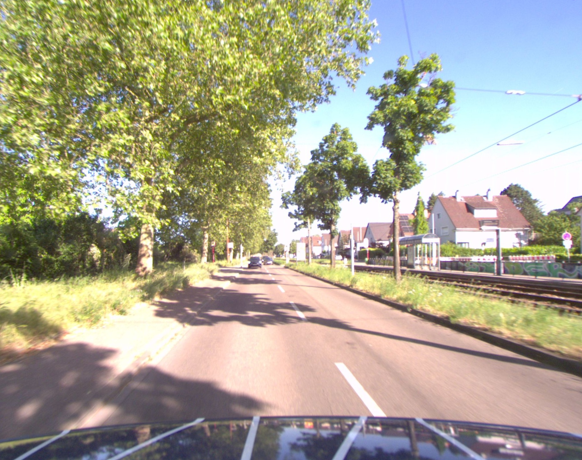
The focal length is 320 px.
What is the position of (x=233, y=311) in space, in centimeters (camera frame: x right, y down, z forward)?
(-181, 248, 934)

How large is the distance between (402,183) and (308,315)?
771 cm

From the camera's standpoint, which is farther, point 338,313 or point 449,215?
point 449,215

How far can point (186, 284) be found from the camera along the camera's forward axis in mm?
14181

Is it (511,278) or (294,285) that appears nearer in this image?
(294,285)

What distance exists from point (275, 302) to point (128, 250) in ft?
60.4

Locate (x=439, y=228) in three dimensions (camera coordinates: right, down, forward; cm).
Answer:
(2441, -7, 5640)

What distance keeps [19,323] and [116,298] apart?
3.62 meters

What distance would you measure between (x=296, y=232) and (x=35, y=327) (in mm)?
29182

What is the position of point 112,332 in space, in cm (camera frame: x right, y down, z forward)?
(-387, 219, 625)

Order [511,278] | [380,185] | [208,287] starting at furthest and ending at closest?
[511,278] > [208,287] > [380,185]

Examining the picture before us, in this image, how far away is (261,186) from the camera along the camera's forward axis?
18.0 m

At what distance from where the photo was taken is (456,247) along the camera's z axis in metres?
50.2

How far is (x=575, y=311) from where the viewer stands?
9730 mm

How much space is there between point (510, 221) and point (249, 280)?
4821 cm

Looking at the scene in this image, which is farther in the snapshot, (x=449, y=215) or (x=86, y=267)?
(x=449, y=215)

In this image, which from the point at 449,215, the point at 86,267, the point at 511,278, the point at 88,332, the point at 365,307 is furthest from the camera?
the point at 449,215

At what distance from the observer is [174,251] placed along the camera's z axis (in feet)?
162

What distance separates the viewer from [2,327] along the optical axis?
460 cm

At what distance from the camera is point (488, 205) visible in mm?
55054

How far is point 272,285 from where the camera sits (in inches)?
725

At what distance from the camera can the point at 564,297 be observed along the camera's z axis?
13.1 metres

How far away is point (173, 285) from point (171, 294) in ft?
1.89
